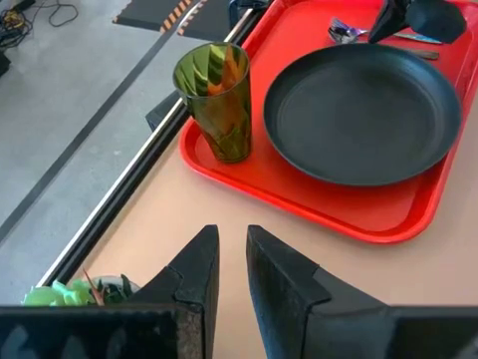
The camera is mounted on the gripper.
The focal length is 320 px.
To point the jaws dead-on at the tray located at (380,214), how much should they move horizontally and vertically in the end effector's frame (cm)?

21.1 right; 11.8 down

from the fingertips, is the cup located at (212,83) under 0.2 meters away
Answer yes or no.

no

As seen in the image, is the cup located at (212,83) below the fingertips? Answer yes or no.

no

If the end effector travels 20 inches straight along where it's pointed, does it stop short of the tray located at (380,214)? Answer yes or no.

no

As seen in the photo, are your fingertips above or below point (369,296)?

above

